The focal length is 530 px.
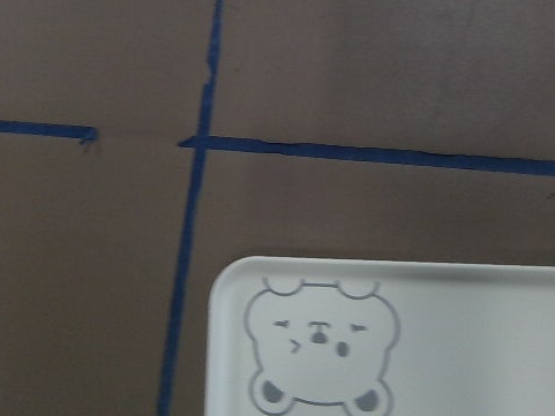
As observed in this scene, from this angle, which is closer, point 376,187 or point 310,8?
point 376,187

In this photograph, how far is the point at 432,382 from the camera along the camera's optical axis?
0.336m

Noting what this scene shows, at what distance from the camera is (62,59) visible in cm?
43.6

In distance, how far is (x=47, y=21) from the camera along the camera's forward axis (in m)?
0.445

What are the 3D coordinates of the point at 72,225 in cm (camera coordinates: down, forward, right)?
(1.3, 41.3, -15.7)

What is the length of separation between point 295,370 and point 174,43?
259 mm

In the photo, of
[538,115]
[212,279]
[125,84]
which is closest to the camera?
[538,115]

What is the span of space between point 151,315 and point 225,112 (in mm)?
157

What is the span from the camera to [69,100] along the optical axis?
42.9 cm

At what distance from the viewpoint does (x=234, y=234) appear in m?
0.381

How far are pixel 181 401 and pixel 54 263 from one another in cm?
14.3

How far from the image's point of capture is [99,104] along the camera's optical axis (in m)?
0.422

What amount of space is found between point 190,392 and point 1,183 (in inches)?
8.92

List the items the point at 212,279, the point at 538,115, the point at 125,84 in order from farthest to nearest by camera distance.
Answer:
the point at 125,84 > the point at 212,279 > the point at 538,115

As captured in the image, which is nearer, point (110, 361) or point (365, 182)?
point (365, 182)

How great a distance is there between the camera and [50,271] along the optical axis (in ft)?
1.353

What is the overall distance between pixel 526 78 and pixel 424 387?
0.695ft

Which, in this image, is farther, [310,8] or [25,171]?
[25,171]

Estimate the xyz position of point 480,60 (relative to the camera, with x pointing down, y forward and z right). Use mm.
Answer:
(-100, 355, 138)

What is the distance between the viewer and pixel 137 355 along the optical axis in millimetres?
387

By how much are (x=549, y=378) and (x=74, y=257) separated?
0.336 m

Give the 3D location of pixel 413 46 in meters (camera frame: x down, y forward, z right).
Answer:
(-0.113, 0.367, 0.095)

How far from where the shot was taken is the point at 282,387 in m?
0.358
